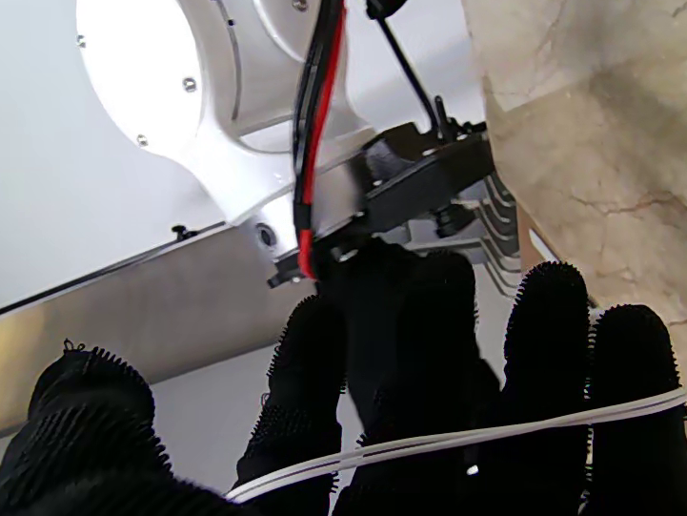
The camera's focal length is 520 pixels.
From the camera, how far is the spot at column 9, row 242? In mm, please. 1771mm
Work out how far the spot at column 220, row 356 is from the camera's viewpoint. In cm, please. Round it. 84cm
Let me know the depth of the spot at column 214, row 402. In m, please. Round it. 0.77m
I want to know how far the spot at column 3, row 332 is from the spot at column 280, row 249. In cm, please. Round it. 107cm
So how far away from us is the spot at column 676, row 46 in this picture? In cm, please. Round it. 32cm
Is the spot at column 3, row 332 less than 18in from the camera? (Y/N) N
